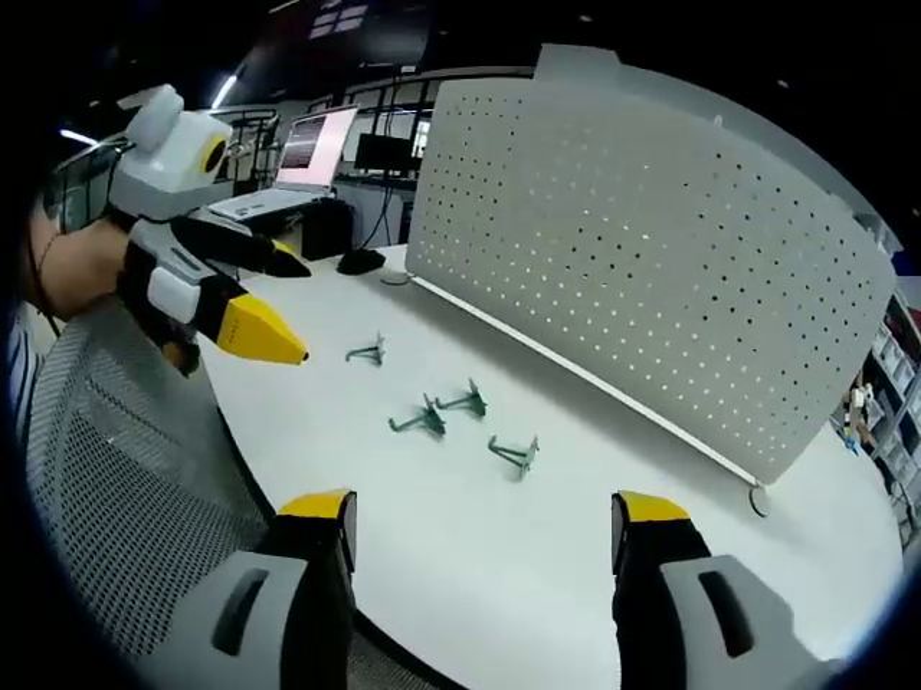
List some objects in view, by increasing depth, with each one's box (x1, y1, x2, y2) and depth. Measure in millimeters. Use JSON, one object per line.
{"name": "green plastic hook", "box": [488, 436, 540, 480], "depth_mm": 264}
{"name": "green plastic hook", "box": [389, 394, 446, 437], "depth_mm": 281}
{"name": "green plastic hook", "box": [435, 378, 486, 418], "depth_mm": 308}
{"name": "black computer mouse", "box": [337, 249, 386, 276], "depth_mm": 522}
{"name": "laptop", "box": [209, 108, 358, 221], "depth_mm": 588}
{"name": "black monitor", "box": [354, 134, 412, 171], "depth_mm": 2225}

